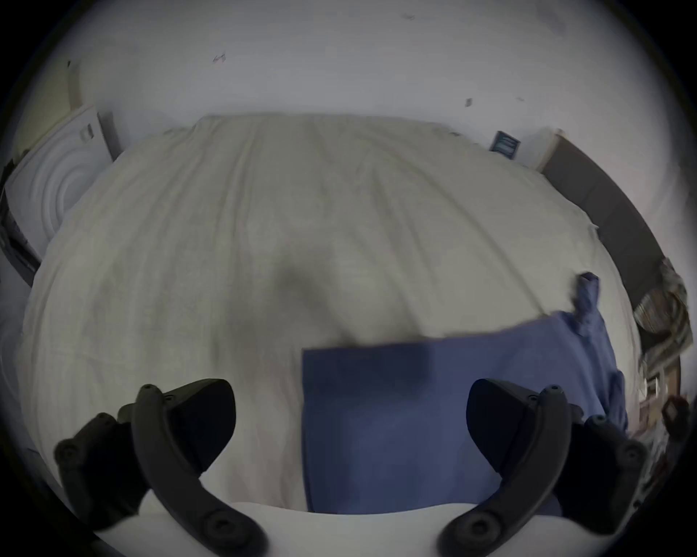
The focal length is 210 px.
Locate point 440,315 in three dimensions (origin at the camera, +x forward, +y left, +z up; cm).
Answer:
(17.2, -8.2, -3.2)

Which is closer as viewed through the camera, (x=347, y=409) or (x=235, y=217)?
(x=347, y=409)

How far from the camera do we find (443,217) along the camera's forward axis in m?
0.254

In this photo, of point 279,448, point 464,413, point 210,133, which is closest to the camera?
point 279,448

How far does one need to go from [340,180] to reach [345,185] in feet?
0.042

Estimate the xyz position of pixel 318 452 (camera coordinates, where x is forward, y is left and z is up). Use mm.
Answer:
(102, 20, -113)

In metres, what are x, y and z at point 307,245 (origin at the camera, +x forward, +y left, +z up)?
(0.192, 0.039, 0.032)

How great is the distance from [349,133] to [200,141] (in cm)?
35.0

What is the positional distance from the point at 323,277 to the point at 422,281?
0.302 ft

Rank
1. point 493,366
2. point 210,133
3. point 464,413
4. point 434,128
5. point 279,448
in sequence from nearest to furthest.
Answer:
point 279,448
point 464,413
point 493,366
point 210,133
point 434,128

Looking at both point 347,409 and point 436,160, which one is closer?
point 347,409

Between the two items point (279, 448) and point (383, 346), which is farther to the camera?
point (383, 346)

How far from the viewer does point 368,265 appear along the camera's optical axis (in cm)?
18.9

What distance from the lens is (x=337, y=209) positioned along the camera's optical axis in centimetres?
22.7

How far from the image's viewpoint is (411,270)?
7.62 inches

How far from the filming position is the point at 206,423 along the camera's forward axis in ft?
0.159

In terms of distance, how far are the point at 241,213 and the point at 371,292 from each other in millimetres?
167

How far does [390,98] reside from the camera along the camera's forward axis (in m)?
0.569

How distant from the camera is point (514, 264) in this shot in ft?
0.767

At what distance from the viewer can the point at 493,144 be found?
2.300 feet

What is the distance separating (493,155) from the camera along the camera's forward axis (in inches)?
22.38

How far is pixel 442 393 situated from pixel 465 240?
7.44 inches

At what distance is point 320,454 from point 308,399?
1.56 inches
